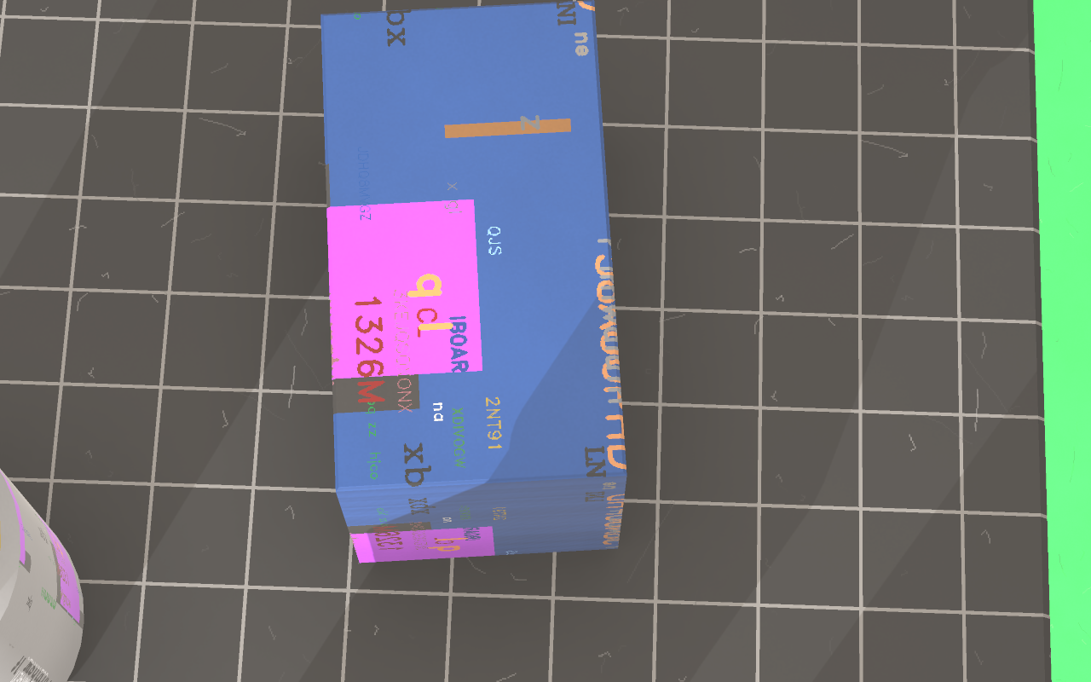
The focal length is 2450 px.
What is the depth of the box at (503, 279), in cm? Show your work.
Real span ≈ 6.3 cm
Edge pixels: (329, 289), (612, 274)
Span in the image = √((612 − 329)² + (289 − 274)²) = 283 px
Distance from the camera = focal length × real span / span in the image = 2450 × 6.3 / 283 = 54.5 cm
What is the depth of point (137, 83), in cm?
64.0
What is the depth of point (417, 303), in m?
0.545
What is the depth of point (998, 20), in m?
0.645
